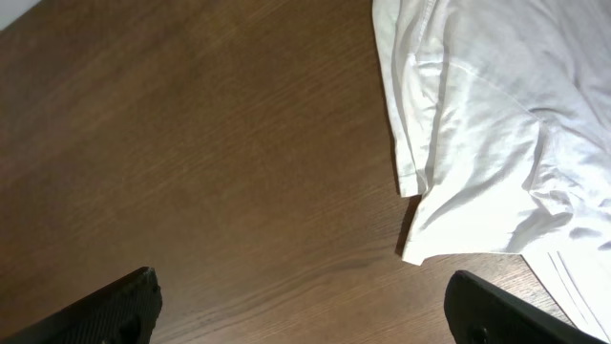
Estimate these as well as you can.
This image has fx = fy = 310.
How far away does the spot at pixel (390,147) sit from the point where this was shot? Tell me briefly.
From the viewpoint of this photo, the spot at pixel (390,147) is 31.0cm away.
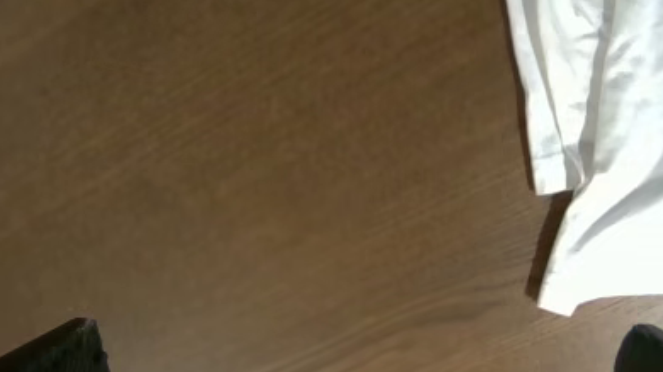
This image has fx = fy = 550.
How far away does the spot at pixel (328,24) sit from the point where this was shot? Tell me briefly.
From the viewpoint of this photo, the spot at pixel (328,24) is 31.3cm away.
